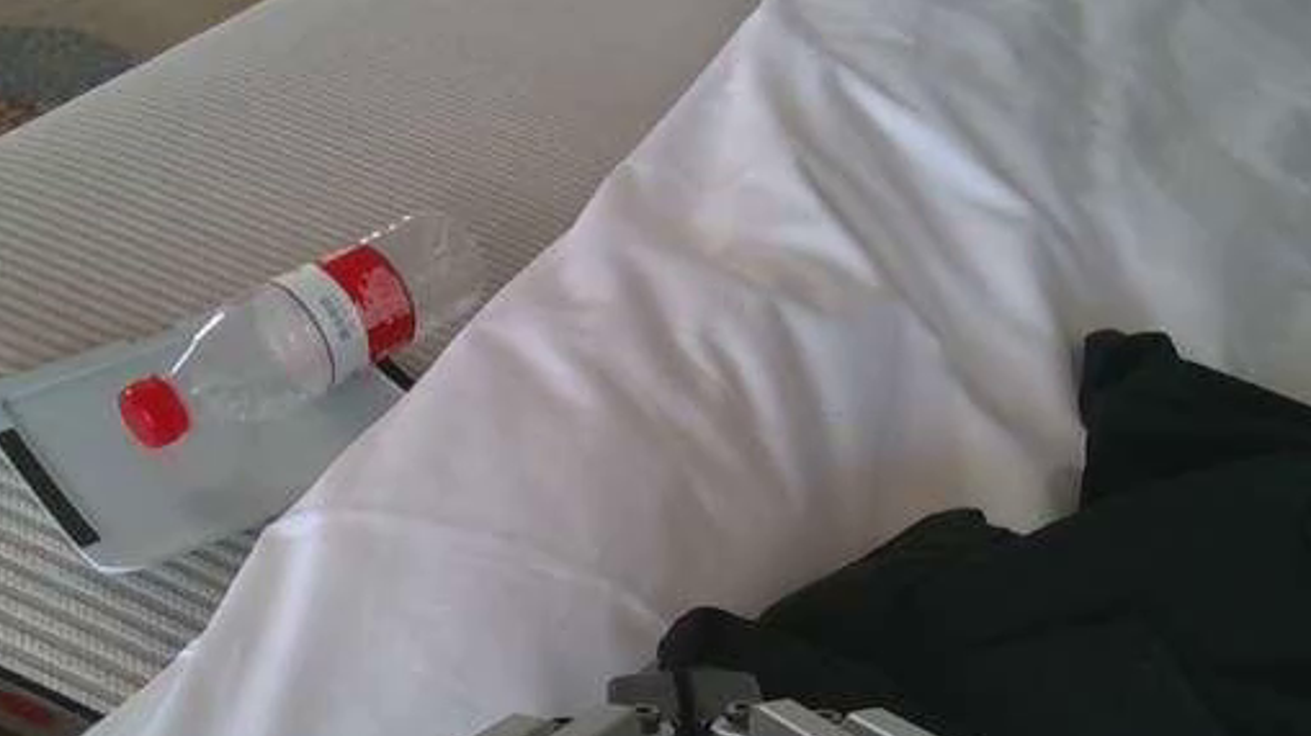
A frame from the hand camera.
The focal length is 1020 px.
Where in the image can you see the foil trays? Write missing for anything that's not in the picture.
missing
Find a plastic bottle. Give the pixel, then the depth in metres. Write missing for anything that's not in the picture.
[294, 330], 0.500 m
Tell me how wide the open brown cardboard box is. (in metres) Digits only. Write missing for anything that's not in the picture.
missing
